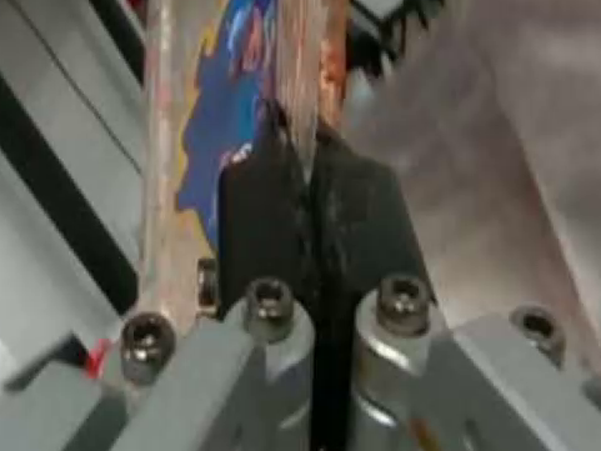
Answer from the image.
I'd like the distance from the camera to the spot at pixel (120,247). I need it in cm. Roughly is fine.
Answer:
93 cm.
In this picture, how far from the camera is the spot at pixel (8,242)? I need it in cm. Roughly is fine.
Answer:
86 cm.
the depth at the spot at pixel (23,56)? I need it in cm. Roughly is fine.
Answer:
92 cm.
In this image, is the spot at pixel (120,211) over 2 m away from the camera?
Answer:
Nope.
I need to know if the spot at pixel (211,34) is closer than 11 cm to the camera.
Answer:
Nope.
